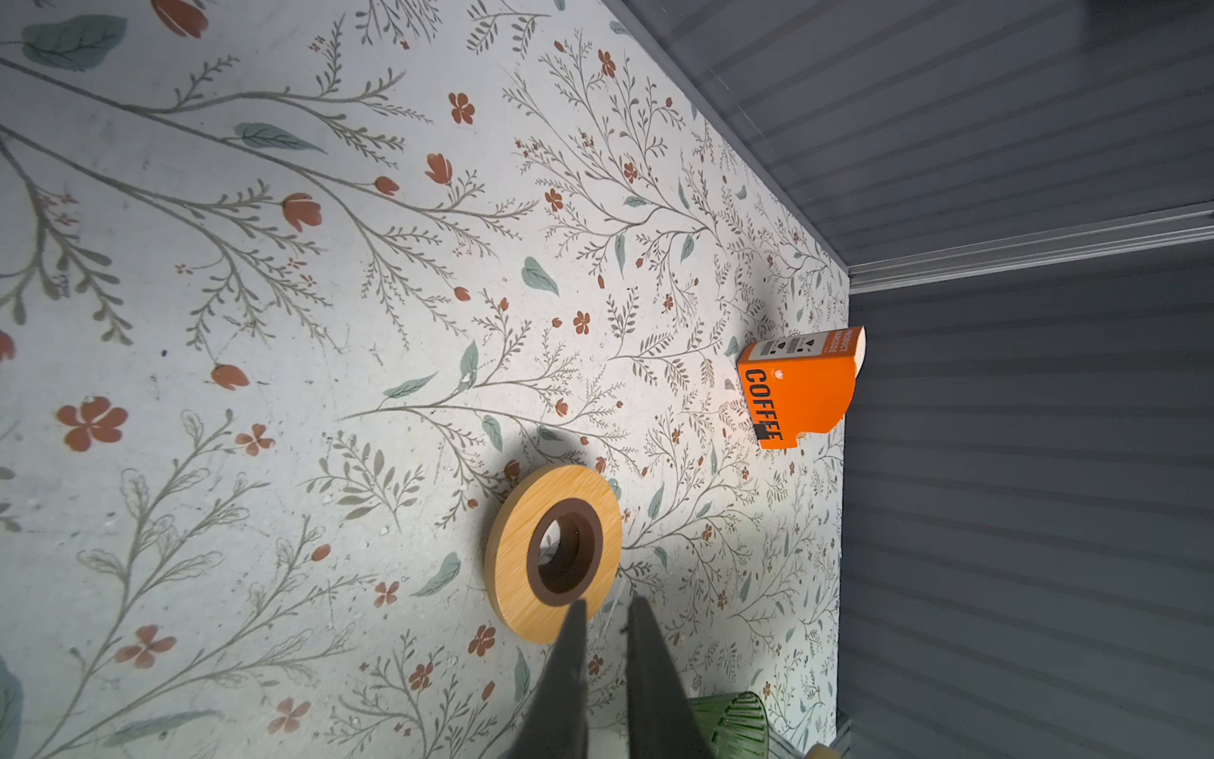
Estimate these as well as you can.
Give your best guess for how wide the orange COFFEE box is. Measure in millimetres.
106
